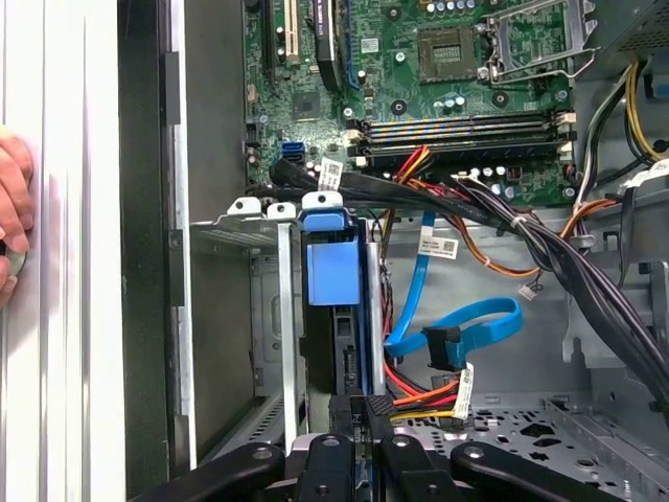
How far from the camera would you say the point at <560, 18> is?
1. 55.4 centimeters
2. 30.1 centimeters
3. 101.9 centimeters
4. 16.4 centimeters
2
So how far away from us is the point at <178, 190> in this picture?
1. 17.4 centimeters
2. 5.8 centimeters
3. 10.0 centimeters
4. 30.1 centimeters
1
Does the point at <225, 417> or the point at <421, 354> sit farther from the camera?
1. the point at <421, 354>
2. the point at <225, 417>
1
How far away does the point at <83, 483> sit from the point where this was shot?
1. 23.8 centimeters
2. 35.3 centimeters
2
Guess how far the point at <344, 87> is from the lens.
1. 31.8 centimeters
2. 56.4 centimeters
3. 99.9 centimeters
1
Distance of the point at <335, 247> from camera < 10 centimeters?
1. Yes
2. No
2
